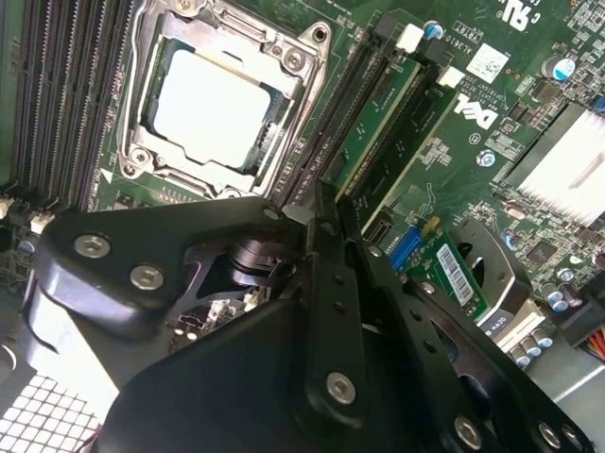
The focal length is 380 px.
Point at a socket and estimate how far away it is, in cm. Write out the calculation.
Pixel: (213, 105)
Edges: (132, 82), (306, 119)
Size in the image = sqrt((306 - 132)^2 + (119 - 82)^2) = 178 px
Real size: about 7.6 cm
Distance = focal length * real size / size in the image = 380 * 7.6 / 178 = 16.2 cm
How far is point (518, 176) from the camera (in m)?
0.168
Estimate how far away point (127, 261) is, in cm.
7.5
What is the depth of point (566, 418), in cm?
8.7
